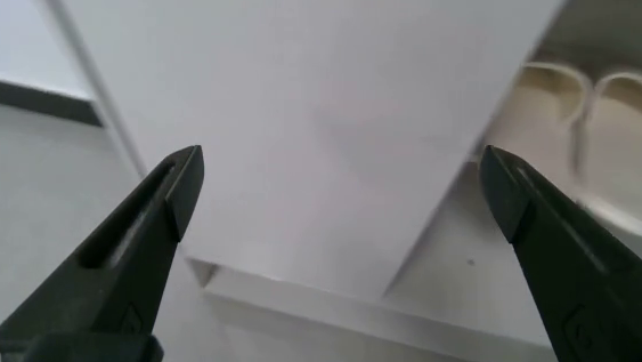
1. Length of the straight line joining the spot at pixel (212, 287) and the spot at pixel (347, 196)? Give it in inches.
15.8 in or so.
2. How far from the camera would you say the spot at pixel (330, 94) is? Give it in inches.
Roughly 9.4 in from the viewpoint.
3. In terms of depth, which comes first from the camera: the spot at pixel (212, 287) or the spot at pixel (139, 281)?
The nearer one is the spot at pixel (139, 281).
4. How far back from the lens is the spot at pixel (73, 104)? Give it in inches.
Maybe 29.4 in.
